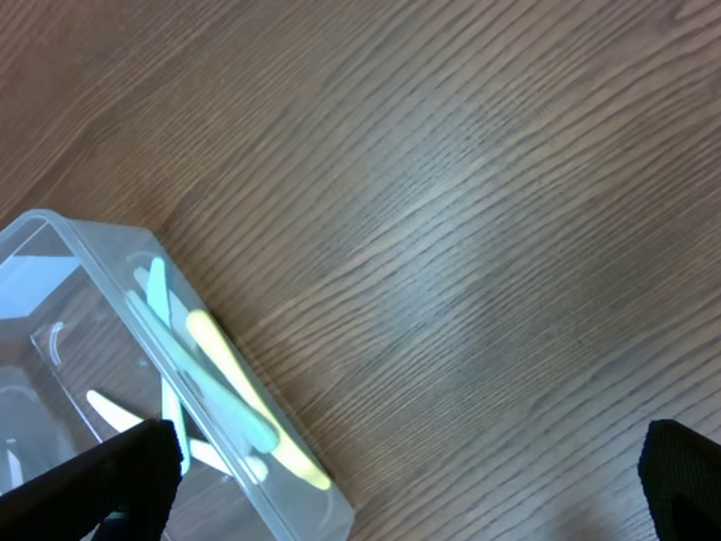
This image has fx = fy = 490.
In the actual world, pixel <427, 214> is how far from pixel <610, 483> (inches)? No need to be exact.
=> 9 inches
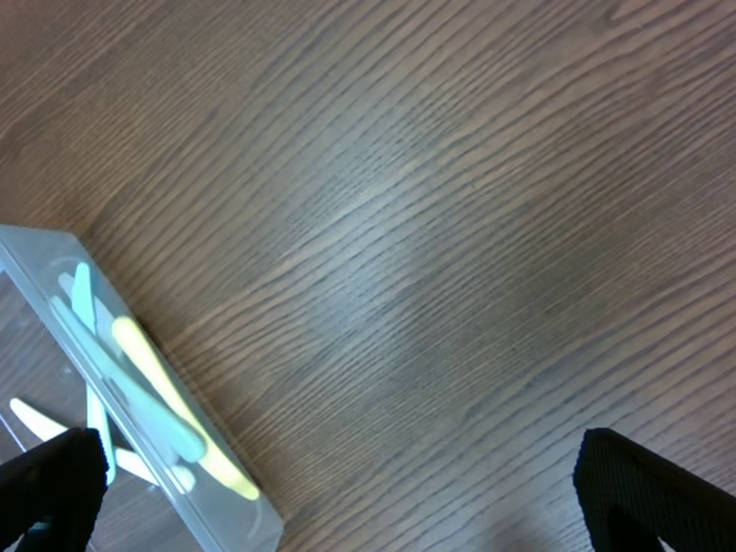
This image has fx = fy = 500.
In the actual world, pixel <126, 348> is how far from pixel <285, 442> (inches)? No need to be exact.
=> 6 inches
